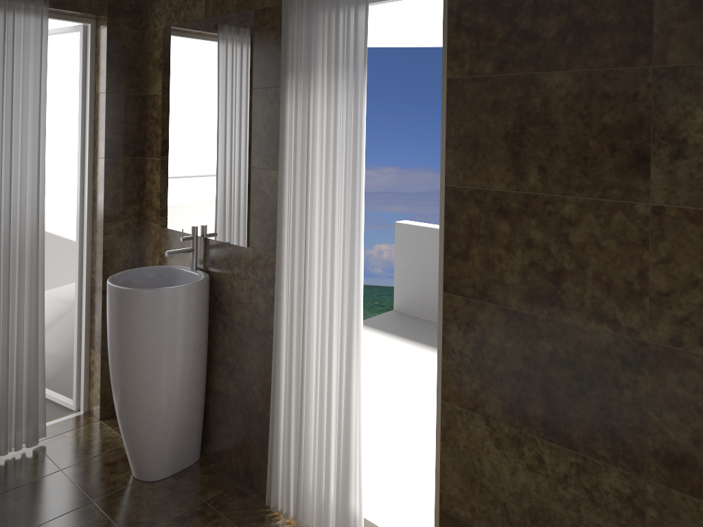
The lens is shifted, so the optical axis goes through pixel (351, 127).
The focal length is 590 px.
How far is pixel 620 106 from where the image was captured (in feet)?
5.23

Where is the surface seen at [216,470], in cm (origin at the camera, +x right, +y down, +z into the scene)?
(-63, 161, 278)

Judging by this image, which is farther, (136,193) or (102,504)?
(136,193)

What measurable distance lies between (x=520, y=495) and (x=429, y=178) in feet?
48.6

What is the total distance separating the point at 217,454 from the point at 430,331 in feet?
7.84

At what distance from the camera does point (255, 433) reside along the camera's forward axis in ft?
8.64

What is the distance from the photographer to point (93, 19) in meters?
3.32

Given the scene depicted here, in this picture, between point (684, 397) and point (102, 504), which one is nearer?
point (684, 397)

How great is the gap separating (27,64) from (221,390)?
1.84 meters

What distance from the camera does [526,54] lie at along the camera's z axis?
1780 millimetres

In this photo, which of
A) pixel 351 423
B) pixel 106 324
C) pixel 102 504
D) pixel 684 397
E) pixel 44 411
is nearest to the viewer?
pixel 684 397

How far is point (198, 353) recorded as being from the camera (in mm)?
2711

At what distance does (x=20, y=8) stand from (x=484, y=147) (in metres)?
2.36

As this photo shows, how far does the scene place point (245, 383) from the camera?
2.68 m

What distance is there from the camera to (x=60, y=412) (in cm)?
337

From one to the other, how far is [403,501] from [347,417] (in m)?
0.76

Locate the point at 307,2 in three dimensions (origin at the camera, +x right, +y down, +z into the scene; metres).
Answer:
(-0.18, -0.50, 2.39)

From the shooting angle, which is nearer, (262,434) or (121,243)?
(262,434)

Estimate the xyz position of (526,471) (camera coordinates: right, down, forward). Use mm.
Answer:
(521, 1022, 1762)

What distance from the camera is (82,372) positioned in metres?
3.32

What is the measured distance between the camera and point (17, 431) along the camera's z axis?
9.43 ft

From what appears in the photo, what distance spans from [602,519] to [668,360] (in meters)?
0.50

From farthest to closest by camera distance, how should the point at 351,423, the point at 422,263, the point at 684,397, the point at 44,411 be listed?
the point at 422,263, the point at 44,411, the point at 351,423, the point at 684,397
